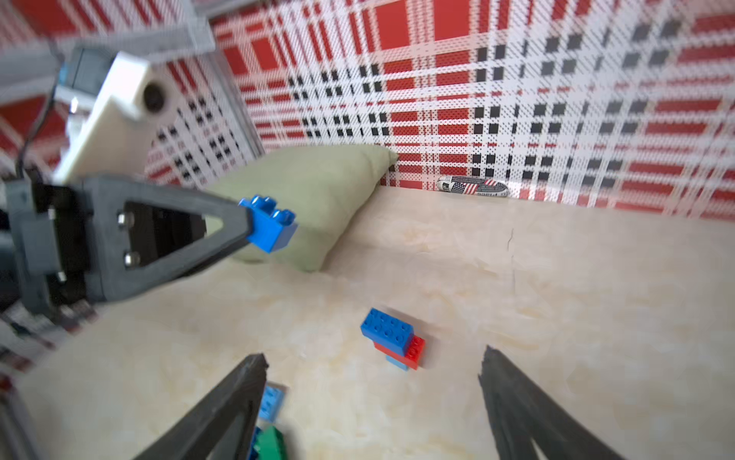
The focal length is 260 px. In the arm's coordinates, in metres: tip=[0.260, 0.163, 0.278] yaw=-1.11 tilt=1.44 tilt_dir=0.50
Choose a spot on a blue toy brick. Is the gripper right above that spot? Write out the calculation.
Blue toy brick: pixel (392, 336)
Going straight down, the gripper lands: below the image
Gap right in the image: about -0.033 m
Gap up in the image: about 0.149 m
Image right, in the arm's axes = (cos(yaw), sin(yaw)) = (cos(-1.11), sin(-1.11)) = (0.445, -0.896)
Image up, in the arm's axes = (-sin(yaw), cos(yaw)) = (0.896, 0.445)
Move = gap right * image right + gap up * image up = -0.033 * (0.445, -0.896) + 0.149 * (0.896, 0.445) = (0.119, 0.096) m
Goal = tip + move = (0.260, 0.163) + (0.119, 0.096) = (0.379, 0.259) m
Length of the move = sqrt(0.119^2 + 0.096^2) = 0.153 m
Lined up (within 0.02 m)? 0.153 >= 0.02, so no
